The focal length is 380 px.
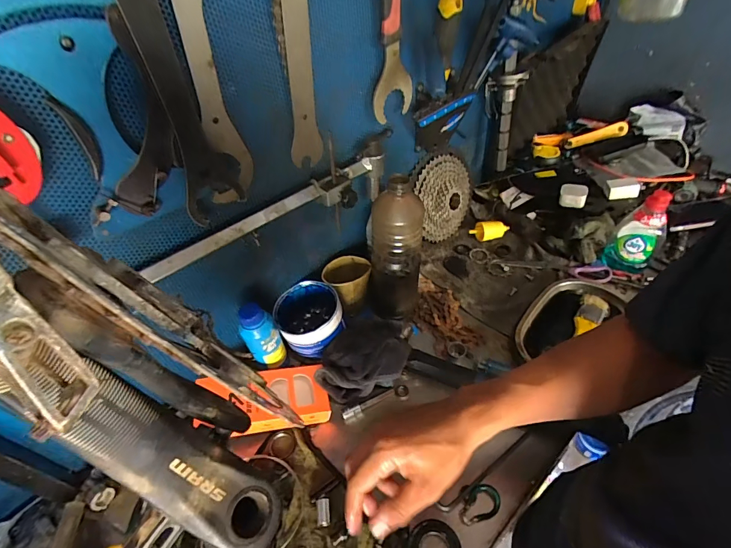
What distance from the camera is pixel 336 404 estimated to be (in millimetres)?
577

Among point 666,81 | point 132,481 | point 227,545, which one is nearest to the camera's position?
point 132,481

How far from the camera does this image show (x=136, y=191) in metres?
0.373

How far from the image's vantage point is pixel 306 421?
1.769ft

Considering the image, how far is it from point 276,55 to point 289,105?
0.055 meters

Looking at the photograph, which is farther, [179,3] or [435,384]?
[435,384]

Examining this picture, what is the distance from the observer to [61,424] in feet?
0.395

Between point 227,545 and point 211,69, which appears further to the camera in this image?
point 211,69

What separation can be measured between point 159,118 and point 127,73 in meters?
0.040

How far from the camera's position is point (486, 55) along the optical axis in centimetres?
57.7

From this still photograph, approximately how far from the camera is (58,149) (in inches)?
12.77

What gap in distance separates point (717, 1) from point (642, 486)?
2.921 ft

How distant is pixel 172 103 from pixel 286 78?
0.464ft

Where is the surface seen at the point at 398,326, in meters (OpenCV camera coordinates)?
(0.053, 0.084, 0.611)

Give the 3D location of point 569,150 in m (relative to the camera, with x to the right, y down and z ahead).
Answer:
(0.468, -0.284, 0.882)

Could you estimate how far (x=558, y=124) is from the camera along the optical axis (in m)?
0.979

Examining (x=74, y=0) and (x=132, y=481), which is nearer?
(x=132, y=481)

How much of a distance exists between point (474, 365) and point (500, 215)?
1.233ft

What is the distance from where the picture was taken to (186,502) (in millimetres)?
226

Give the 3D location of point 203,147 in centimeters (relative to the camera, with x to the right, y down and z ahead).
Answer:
(-16.6, -13.0, 39.5)

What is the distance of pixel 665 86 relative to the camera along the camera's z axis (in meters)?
0.818

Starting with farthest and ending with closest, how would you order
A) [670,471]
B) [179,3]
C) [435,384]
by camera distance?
[435,384]
[179,3]
[670,471]

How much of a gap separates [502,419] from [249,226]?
1.164ft
